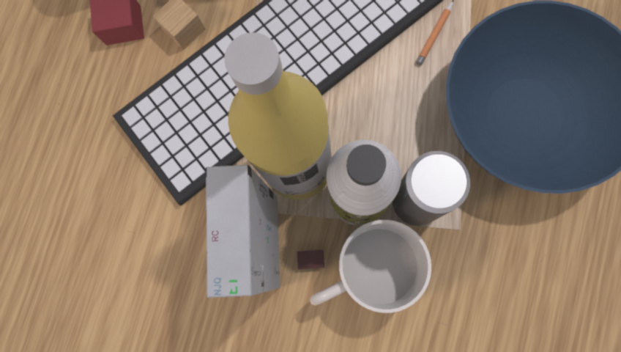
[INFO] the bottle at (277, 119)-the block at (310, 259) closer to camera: The bottle
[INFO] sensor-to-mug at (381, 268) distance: 55 centimeters
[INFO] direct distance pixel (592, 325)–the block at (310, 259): 29 centimeters
